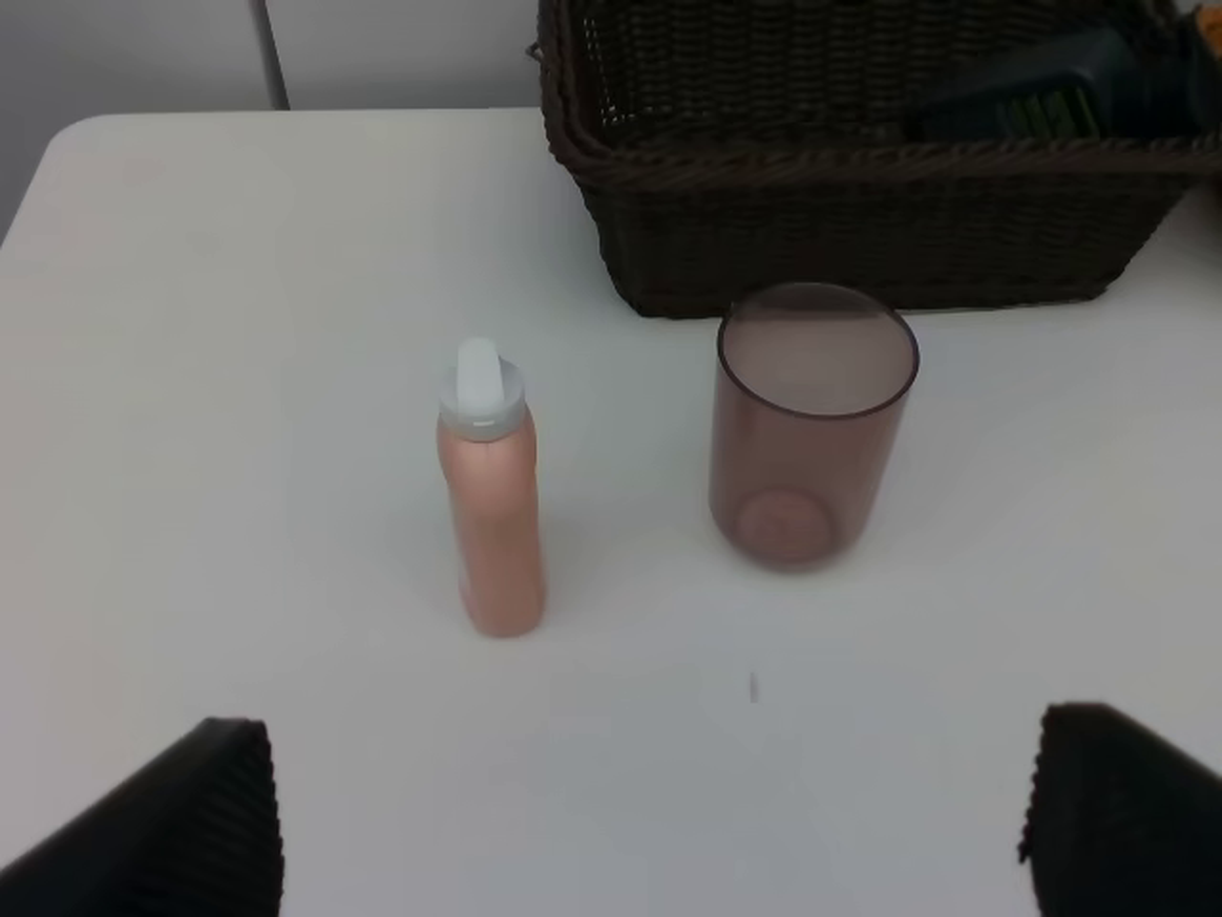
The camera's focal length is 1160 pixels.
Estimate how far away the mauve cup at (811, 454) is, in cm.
43.9
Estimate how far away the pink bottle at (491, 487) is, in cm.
39.1
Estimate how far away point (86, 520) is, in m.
0.48
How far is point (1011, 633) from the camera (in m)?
0.44
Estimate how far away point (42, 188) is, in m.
0.62
